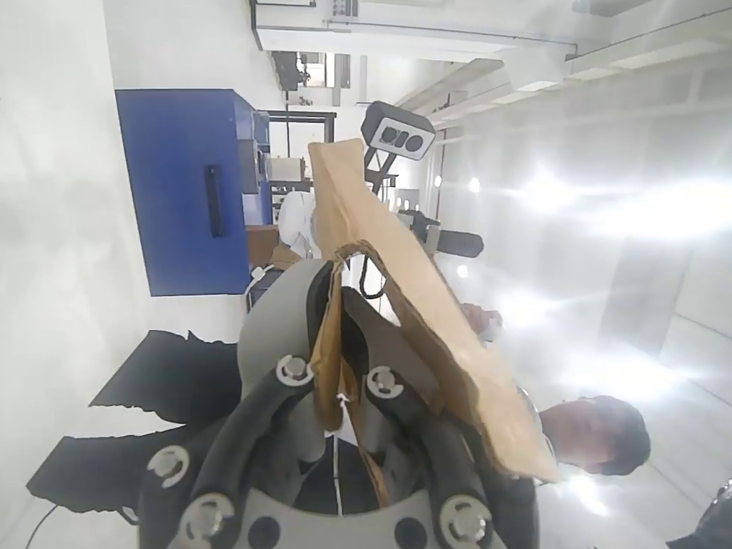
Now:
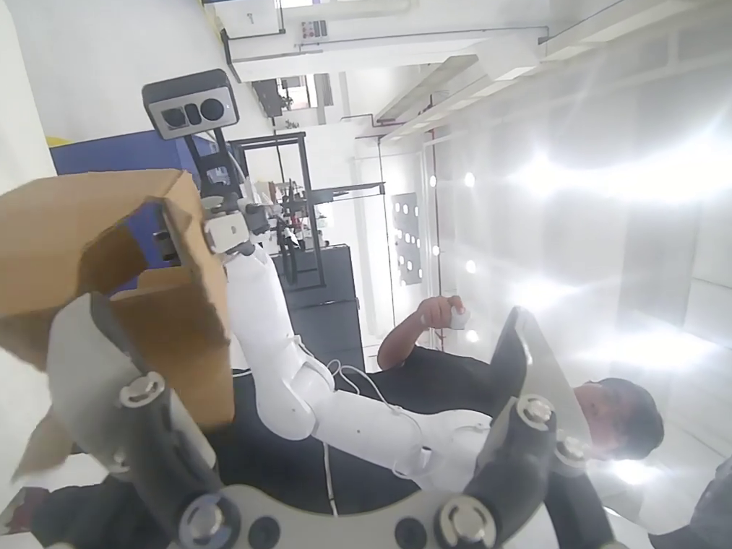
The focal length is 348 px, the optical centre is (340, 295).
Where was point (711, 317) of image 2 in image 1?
[686, 352]
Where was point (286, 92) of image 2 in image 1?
[304, 67]
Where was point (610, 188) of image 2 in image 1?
[611, 214]
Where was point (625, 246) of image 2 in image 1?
[616, 272]
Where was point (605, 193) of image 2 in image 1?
[606, 218]
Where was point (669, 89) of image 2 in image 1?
[684, 126]
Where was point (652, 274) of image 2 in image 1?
[637, 302]
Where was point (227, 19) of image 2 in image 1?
out of view
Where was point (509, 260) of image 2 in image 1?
[502, 270]
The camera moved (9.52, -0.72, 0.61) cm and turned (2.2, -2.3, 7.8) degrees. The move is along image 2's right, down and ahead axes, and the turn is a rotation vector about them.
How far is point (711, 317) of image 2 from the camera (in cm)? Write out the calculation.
Same point in image 1: (686, 352)
Lens distortion: too large to triangulate
Depth ≈ 373.3 cm
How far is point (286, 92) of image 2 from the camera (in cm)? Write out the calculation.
Same point in image 1: (304, 67)
Lens distortion: small
Without the rotation = (304, 67) rotated by (-2.2, 2.3, -7.8) degrees = (290, 92)
Disparity in x = 290 − 286 = 4 px, too small to triangulate
Depth ≈ 656.4 cm
